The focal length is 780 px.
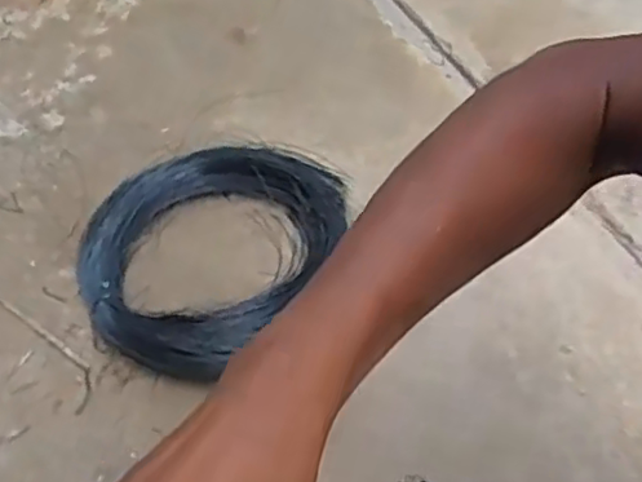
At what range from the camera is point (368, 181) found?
96.6 cm

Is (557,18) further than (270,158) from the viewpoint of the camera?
Yes

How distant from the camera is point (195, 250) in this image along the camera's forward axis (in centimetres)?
92.8

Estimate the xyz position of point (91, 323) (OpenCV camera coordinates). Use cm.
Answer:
(-25.4, 9.1, 85.0)

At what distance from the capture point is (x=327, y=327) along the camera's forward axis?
1.010 feet

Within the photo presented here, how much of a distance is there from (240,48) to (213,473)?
0.98 metres

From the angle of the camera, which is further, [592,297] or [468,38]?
[468,38]

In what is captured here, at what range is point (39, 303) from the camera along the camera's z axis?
2.919ft

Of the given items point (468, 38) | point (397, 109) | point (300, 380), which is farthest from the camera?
point (468, 38)

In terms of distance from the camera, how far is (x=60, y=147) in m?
1.05

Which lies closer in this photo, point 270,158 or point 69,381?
point 69,381

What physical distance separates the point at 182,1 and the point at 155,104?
0.882 feet

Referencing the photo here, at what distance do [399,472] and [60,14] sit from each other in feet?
3.20

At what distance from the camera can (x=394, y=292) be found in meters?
0.32

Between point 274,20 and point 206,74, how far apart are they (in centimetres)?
14.3

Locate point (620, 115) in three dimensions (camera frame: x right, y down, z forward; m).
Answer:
(0.135, -0.056, 0.355)

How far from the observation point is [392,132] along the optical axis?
1.04 meters

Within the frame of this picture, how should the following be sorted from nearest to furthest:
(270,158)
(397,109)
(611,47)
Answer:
(611,47), (270,158), (397,109)

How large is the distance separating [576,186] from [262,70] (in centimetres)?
76.1

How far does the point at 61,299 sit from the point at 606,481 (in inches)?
23.80

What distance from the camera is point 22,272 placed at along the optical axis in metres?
0.93

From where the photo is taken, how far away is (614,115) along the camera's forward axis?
0.36m

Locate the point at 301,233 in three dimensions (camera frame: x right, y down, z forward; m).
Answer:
(-0.023, -0.009, 0.917)
